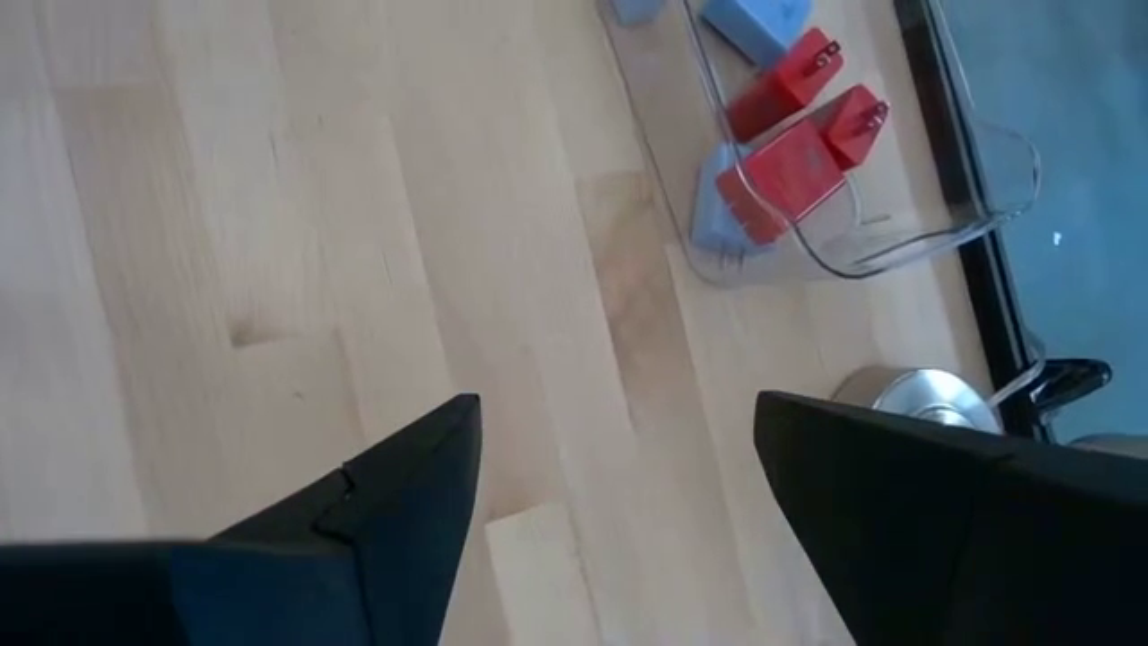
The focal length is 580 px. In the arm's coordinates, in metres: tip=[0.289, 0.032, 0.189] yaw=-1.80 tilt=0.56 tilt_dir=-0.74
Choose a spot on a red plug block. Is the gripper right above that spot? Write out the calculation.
Red plug block: pixel (851, 119)
Where the gripper would land: (474, 400)
Offset right in the image ≈ 0.203 m
Offset up in the image ≈ 0.159 m
Image right, in the arm's axes = (cos(yaw), sin(yaw)) = (cos(-1.80), sin(-1.80)) = (-0.227, -0.974)
Image up, in the arm's axes = (-sin(yaw), cos(yaw)) = (0.974, -0.227)
Move = offset right × image right + offset up × image up = 0.203 × (-0.227, -0.974) + 0.159 × (0.974, -0.227) = (0.109, -0.234) m
Target = tip + move = (0.289, 0.032) + (0.109, -0.234) = (0.398, -0.202) m
Length of the move = √(0.109² + (-0.234)²) = 0.258 m
Lined up (within 0.02 m)? 0.258 ≥ 0.02, so no
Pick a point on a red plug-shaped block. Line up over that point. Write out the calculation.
Red plug-shaped block: pixel (782, 92)
Where the gripper would land: (474, 400)
Offset right in the image ≈ 0.162 m
Offset up in the image ≈ 0.172 m
Image right, in the arm's axes = (cos(yaw), sin(yaw)) = (cos(-1.80), sin(-1.80)) = (-0.227, -0.974)
Image up, in the arm's axes = (-sin(yaw), cos(yaw)) = (0.974, -0.227)
Move = offset right × image right + offset up × image up = 0.162 × (-0.227, -0.974) + 0.172 × (0.974, -0.227) = (0.131, -0.197) m
Target = tip + move = (0.289, 0.032) + (0.131, -0.197) = (0.420, -0.165) m
Length of the move = √(0.131² + (-0.197)²) = 0.237 m
Lined up before moving (within 0.02 m)? 0.237 ≥ 0.02, so no
